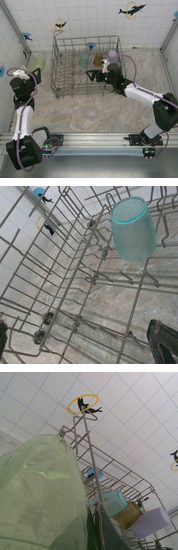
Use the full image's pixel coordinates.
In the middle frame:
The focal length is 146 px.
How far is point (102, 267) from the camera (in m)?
0.39
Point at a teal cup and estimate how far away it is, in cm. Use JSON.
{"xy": [134, 227], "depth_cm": 21.9}
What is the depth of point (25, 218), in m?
0.67
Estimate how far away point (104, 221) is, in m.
0.50
